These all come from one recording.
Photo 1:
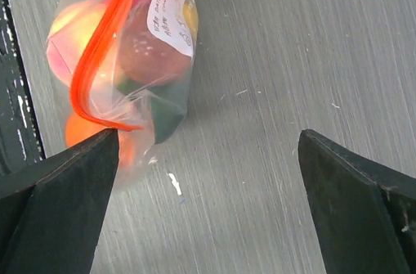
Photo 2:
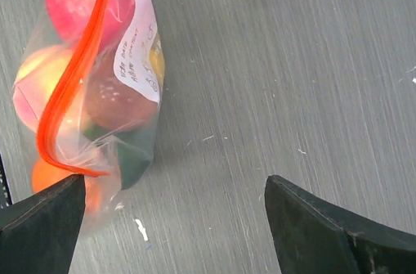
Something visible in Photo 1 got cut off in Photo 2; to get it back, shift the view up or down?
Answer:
down
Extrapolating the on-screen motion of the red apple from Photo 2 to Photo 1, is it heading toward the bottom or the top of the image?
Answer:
the top
